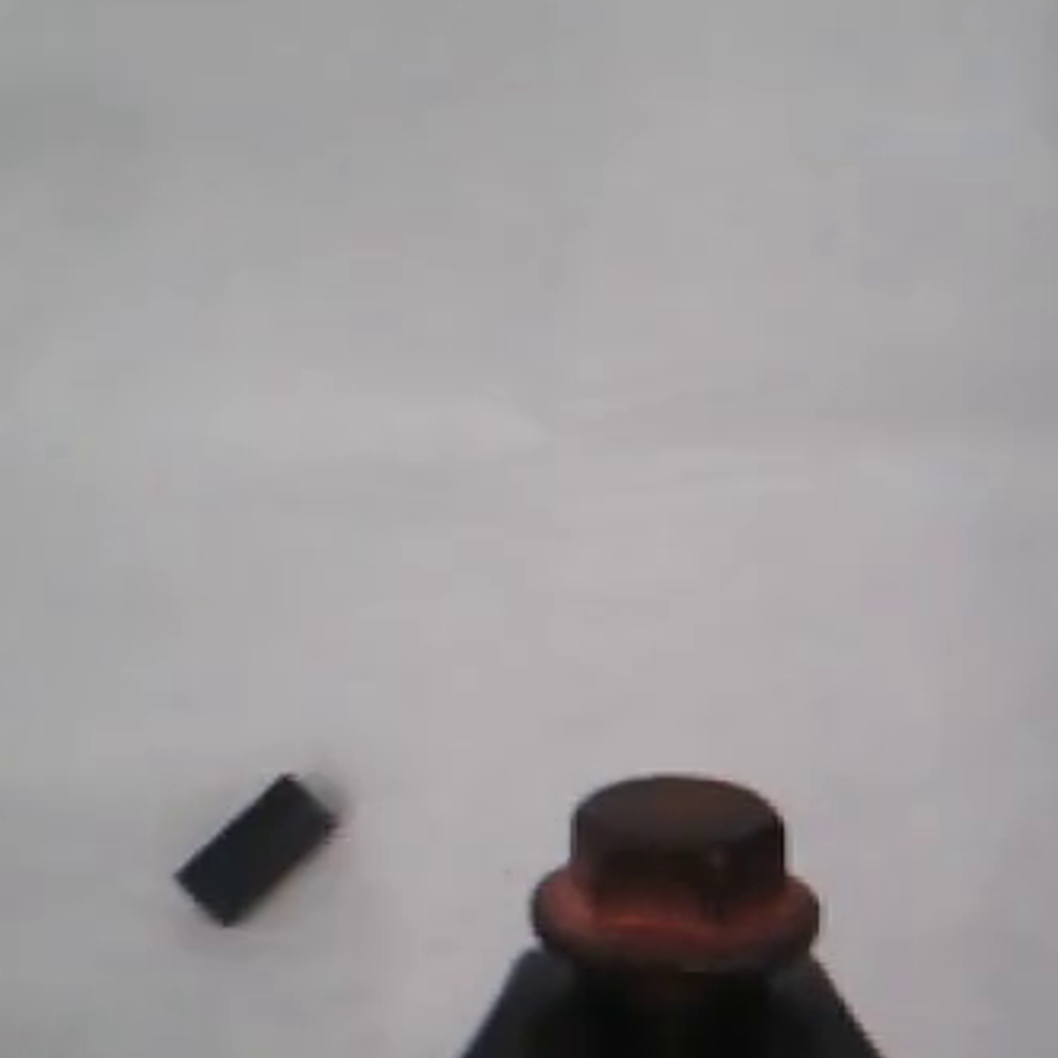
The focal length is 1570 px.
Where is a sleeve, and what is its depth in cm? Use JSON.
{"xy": [259, 849], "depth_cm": 32.2}
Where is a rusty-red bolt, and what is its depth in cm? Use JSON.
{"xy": [673, 877], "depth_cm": 9.9}
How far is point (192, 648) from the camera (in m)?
0.36
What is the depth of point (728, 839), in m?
0.10
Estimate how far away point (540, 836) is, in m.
0.33
